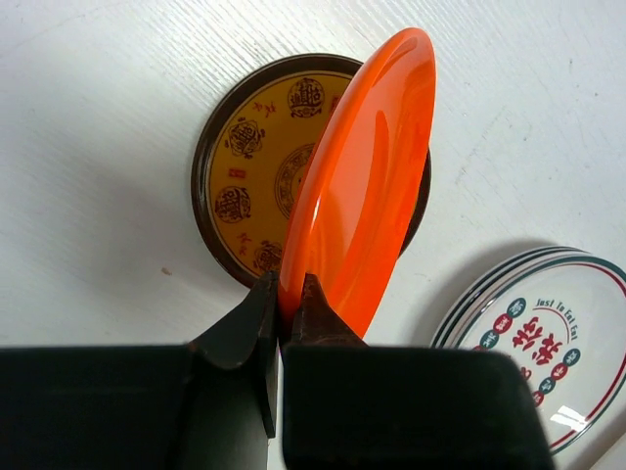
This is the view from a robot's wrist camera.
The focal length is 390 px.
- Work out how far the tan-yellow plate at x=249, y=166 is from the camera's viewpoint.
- 22.9 centimeters
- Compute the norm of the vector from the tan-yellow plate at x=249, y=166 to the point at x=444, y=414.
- 21.2 centimeters
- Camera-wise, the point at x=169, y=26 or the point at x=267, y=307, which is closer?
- The point at x=267, y=307
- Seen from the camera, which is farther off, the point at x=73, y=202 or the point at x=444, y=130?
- The point at x=444, y=130
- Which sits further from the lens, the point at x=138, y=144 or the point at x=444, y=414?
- The point at x=138, y=144
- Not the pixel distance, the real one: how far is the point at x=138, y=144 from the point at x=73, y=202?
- 4.9 centimeters
